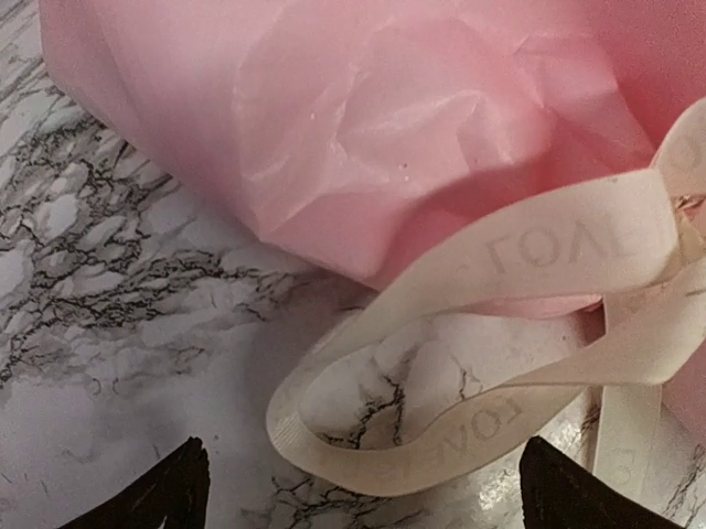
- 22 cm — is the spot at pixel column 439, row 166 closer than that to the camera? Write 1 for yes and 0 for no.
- 1
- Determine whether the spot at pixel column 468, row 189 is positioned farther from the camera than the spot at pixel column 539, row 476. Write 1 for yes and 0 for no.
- 1
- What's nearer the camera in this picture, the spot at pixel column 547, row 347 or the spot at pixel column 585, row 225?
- The spot at pixel column 585, row 225
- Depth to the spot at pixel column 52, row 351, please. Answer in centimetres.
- 11.8 cm
